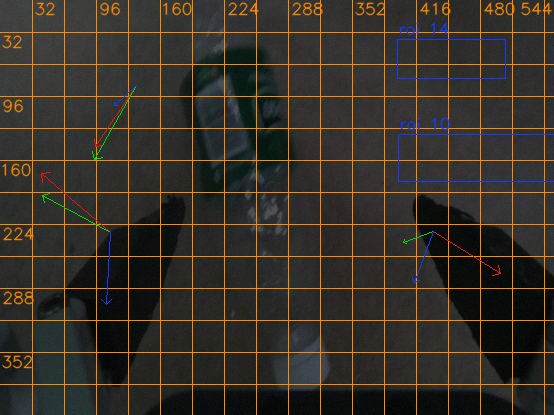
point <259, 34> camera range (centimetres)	23.8
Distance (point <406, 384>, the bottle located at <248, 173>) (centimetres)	17.3
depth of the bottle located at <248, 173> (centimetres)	15.7
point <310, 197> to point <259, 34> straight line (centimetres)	11.4
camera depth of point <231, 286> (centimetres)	19.5
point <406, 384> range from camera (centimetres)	21.5
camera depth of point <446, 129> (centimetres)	27.4
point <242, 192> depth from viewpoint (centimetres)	16.0
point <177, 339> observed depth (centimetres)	18.1
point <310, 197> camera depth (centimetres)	22.4
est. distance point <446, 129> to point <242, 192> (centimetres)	22.3
